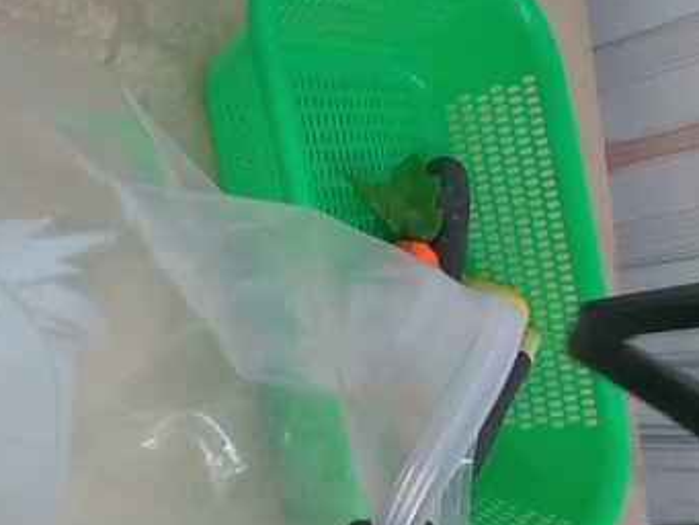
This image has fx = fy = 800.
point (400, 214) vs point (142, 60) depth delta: 8.8 cm
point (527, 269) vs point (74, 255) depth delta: 18.2 cm
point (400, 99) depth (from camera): 56.6 cm
